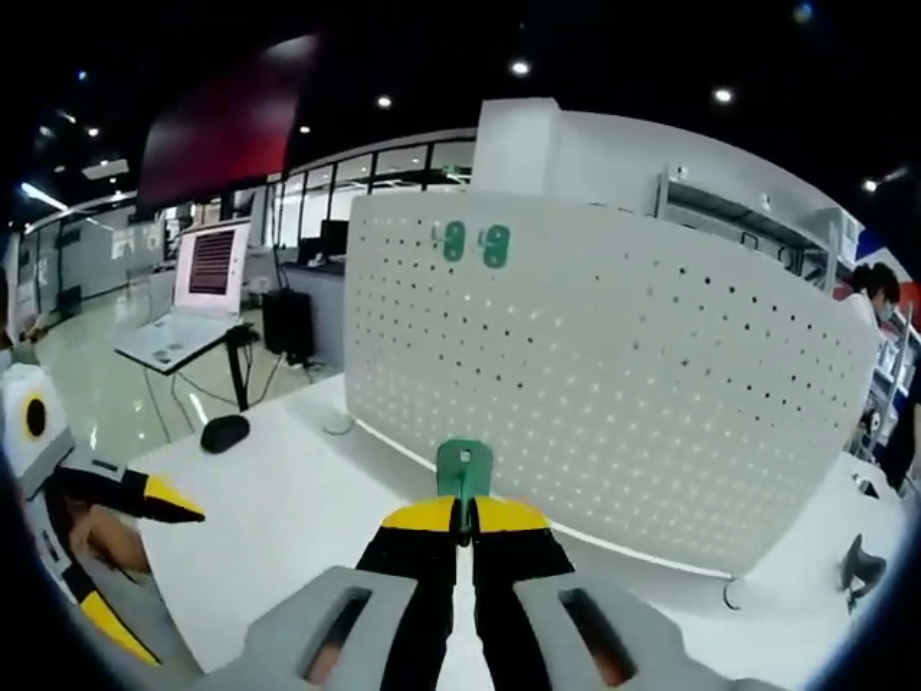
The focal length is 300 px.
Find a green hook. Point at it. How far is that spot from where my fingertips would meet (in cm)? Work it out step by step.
Where the fingertips would meet: at (490, 480), depth ~ 12.8 cm
Green hook: at (464, 468), depth ~ 13.1 cm
Forward = object depth - fingertip depth = 13.1 - 12.8 = 0.3 cm
Right of the fingertips ~ -1.2 cm
Down from the fingertips ~ -0.5 cm
Total distance = sqrt(forward**2 + right**2 + down**2) = sqrt(0.3**2 + (-1.2)**2 + (-0.5)**2) = 1.3 cm
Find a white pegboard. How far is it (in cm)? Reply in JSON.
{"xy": [619, 389], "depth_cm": 26.3}
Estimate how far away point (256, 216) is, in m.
4.347
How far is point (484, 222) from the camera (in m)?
0.291
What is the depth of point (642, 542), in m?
0.279
